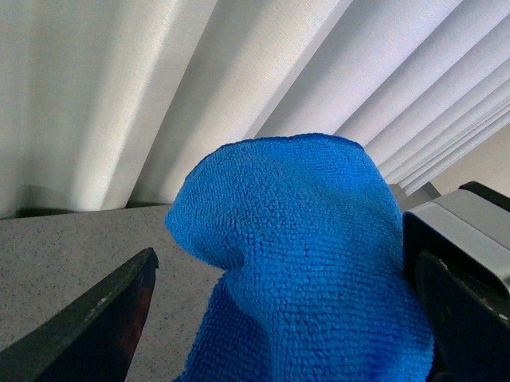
### Give the straight-line distance between the towel at 303,263 and the tool tip. Report lengths in m. A rough figure will do.
0.01 metres

